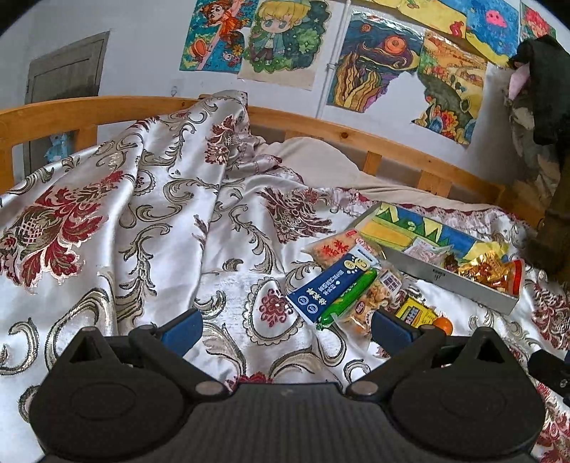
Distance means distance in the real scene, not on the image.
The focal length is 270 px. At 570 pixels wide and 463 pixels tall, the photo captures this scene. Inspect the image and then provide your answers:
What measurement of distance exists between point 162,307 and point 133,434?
7.46 inches

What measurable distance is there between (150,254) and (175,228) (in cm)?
5.9

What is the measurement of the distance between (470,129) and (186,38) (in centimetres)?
107.4

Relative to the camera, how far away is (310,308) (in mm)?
302

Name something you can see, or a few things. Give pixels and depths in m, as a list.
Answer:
- wooden bed rail (356, 137): 0.731 m
- green stick (351, 297): 0.316 m
- blue box (331, 286): 0.327 m

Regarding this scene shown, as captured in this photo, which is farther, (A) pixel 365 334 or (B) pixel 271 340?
(A) pixel 365 334

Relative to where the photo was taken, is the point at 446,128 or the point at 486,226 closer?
the point at 486,226

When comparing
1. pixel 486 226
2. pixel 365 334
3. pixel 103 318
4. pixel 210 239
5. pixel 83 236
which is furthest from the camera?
pixel 486 226

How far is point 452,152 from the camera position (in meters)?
0.739

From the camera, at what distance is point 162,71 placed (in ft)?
2.510

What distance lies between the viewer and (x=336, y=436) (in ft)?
0.134

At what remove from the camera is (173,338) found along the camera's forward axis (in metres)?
0.101

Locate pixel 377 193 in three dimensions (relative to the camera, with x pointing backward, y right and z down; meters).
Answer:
(-0.673, 0.241, -0.145)

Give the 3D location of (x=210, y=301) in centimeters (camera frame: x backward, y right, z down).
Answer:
(-24.6, -7.5, 5.3)

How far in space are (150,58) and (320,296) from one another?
1087mm

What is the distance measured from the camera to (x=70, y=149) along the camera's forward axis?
1.041 feet

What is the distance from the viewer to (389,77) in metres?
0.675

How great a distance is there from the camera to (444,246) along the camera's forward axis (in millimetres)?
532
